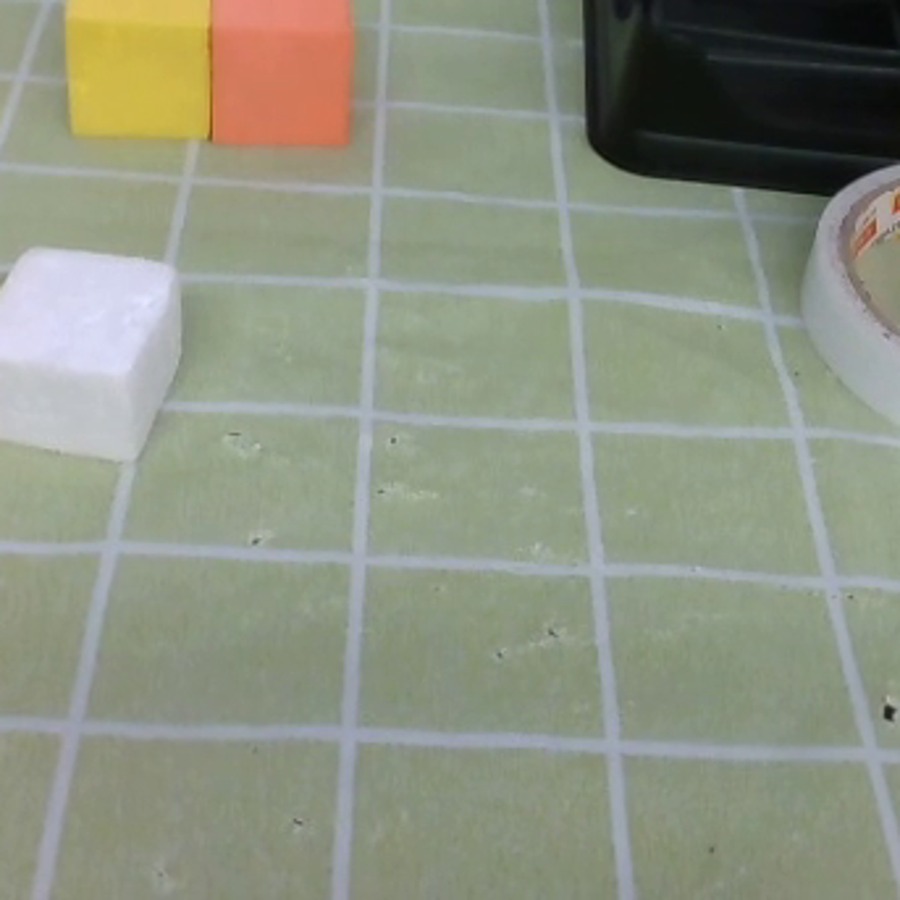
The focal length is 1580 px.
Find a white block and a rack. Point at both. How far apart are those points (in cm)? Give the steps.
White block: pixel (74, 352), depth ≈ 29.1 cm
Rack: pixel (715, 61), depth ≈ 37.9 cm
Offset across the image ≈ 14.5 cm
Depth offset = 37.9 − 29.1 = 8.8 cm
Distance = √(offset across the image² + depth offset²) = √(14.5² + 8.8²) = 17.0 cm
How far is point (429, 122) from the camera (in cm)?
40.5
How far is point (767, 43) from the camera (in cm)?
37.7
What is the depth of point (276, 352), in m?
0.333
